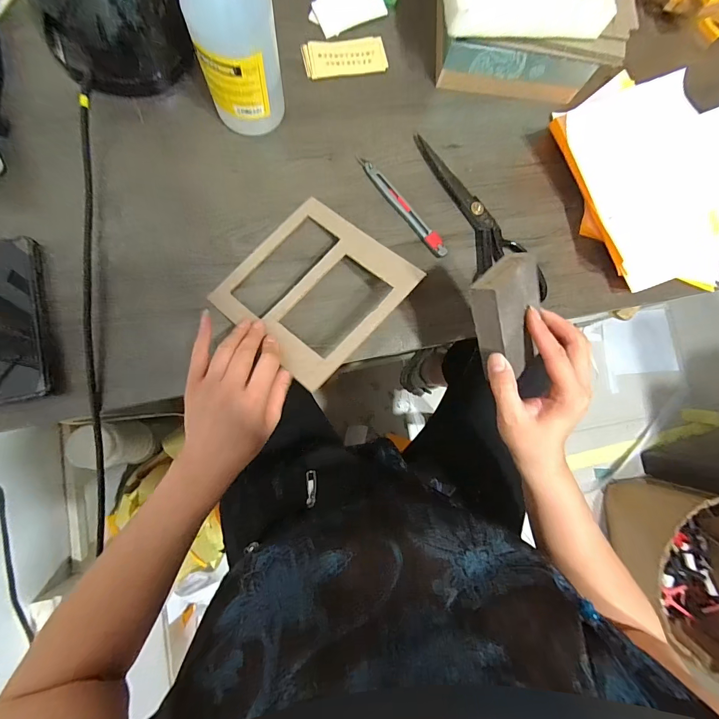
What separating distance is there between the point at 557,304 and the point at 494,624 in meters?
0.351

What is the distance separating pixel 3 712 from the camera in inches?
10.32

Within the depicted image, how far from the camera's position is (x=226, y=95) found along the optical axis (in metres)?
0.363

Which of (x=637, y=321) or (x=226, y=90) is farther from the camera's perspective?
(x=637, y=321)

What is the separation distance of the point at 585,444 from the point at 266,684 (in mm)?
1280

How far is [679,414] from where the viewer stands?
1.196m

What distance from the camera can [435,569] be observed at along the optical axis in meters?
0.257

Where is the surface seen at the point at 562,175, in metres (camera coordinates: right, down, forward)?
(0.262, -0.237, 0.460)

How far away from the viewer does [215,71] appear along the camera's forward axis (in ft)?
1.108

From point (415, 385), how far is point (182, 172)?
2.313ft

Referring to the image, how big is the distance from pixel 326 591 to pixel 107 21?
0.559 meters

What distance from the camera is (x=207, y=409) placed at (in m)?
0.313

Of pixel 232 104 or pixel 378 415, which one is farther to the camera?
pixel 378 415

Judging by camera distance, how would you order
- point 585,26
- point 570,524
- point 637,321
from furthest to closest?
point 637,321, point 585,26, point 570,524

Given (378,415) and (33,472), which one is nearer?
(33,472)

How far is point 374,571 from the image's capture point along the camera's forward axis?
0.836 feet

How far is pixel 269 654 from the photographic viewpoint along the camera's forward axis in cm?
20.7

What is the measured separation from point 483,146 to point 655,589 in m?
1.147

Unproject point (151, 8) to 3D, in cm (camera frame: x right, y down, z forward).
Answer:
(-20.8, -35.1, 35.8)

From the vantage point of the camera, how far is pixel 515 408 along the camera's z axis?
12.35 inches

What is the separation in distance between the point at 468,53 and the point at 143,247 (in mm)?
426

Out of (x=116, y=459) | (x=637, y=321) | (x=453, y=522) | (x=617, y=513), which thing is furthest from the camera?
(x=637, y=321)

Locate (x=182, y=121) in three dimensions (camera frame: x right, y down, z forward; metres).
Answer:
(-0.205, -0.275, 0.413)
